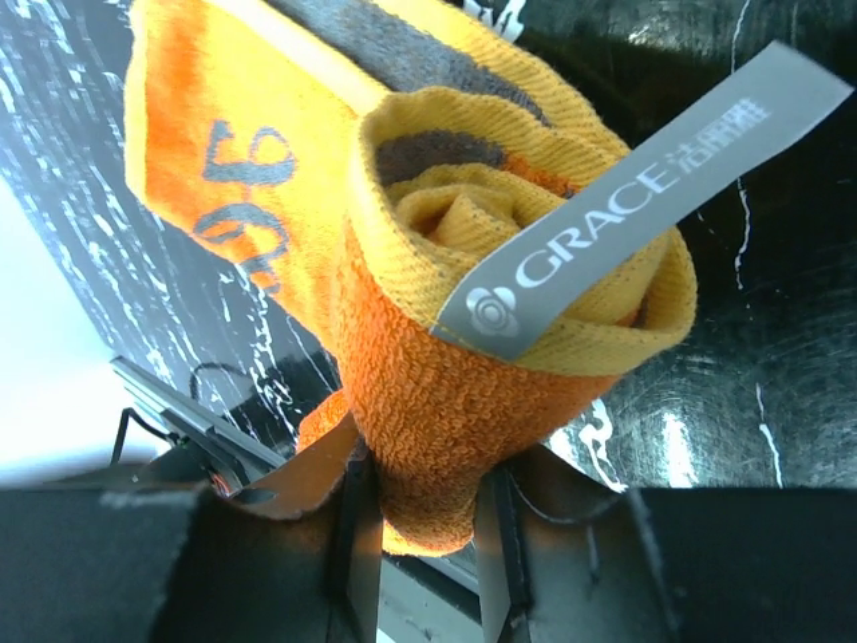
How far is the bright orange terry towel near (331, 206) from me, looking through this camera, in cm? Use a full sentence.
In camera coordinates, the bright orange terry towel near (331, 206) has a depth of 16.9 centimeters.

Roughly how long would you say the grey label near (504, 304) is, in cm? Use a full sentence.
The length of the grey label near (504, 304) is about 6.8 centimeters.

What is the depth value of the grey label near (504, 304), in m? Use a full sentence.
Along the camera's viewing axis, the grey label near (504, 304) is 0.074 meters out.

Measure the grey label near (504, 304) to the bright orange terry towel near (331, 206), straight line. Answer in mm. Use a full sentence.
The vector from the grey label near (504, 304) to the bright orange terry towel near (331, 206) has a length of 110 millimeters.

